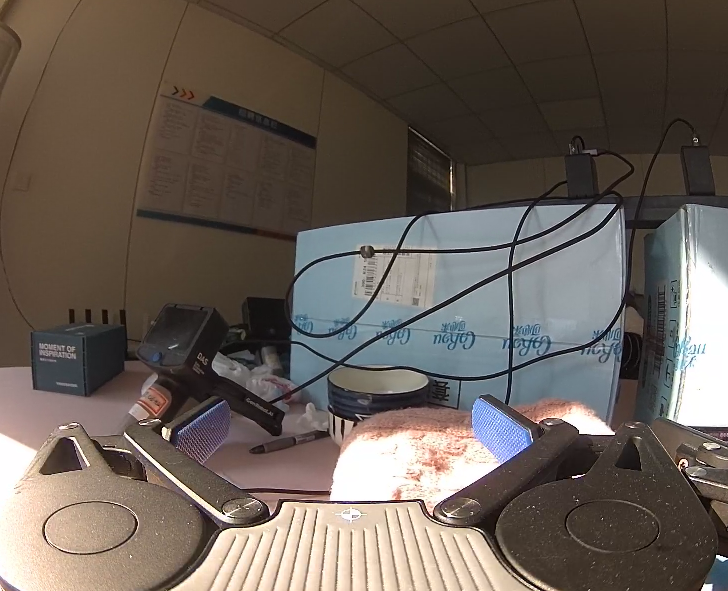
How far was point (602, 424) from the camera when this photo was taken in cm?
21.3

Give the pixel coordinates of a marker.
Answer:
(292, 441)

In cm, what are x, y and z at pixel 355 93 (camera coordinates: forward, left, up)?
(270.8, 5.6, 163.4)

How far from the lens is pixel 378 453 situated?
223mm

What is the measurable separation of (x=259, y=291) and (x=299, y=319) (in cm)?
157.8

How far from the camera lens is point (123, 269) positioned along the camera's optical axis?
147.4 centimetres

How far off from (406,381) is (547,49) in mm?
2569

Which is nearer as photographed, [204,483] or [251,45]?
[204,483]

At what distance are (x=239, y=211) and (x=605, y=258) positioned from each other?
6.408ft

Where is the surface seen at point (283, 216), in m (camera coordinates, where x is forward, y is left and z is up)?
(2.209, 0.486, 0.486)

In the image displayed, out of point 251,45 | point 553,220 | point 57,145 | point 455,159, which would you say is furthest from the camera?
point 455,159

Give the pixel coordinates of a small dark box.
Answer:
[77, 351]

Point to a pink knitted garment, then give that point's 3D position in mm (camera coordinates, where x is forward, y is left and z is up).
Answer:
(417, 449), at (224, -35, -98)

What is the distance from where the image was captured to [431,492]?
0.191 metres

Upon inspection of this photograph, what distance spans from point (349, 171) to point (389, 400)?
253.9 centimetres

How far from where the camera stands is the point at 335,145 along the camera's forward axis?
2.547 m

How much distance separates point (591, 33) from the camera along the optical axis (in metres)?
1.571

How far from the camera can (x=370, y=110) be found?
112.34 inches

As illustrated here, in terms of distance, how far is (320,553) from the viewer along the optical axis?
4.8cm
